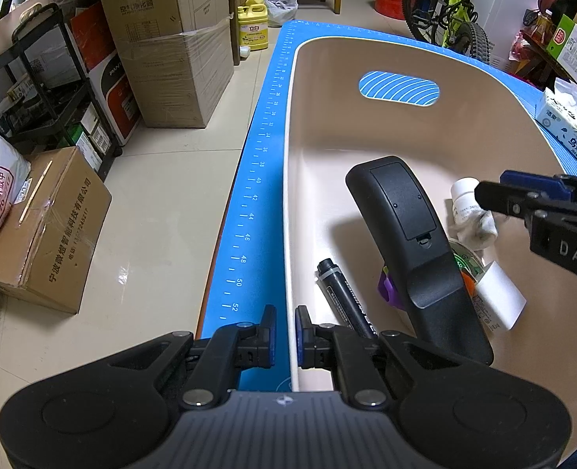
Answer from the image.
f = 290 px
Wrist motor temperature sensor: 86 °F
Q: distance from camera to the black remote at (x=415, y=244)? Reply in plain English.
A: Approximately 17.1 cm.
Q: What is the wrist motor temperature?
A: 86 °F
Q: Compare point (x=206, y=93) with the black marker at (x=344, y=296): which one is closer to the camera? Reply in plain English.
A: That would be the black marker at (x=344, y=296).
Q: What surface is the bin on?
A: The bin is on a blue surface with white ruler-like markings.
Q: Which is more close to camera, the white block at (x=501, y=300) or the beige bin at (x=364, y=52)? Reply in plain English.
A: I'd say the white block.
Q: What's the length of the vector from the white bottle at (x=470, y=209) to the black remote at (x=415, y=244)? Reply in plain English.
A: Around 10.4 cm.
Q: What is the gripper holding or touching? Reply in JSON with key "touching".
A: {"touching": "the rim of the beige bin"}
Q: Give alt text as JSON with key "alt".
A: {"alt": "A black gripper at the edge of a beige bin holding assorted items, on a blue mat above a tiled floor with cardboard boxes"}
